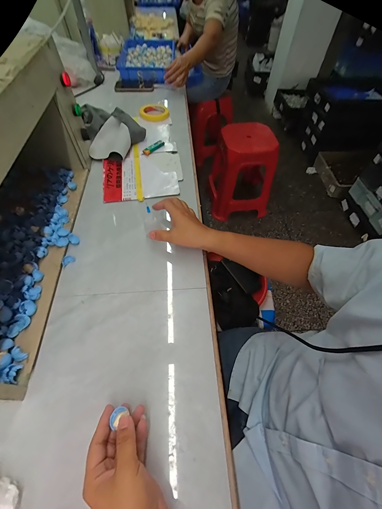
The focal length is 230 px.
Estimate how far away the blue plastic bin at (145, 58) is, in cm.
106.3
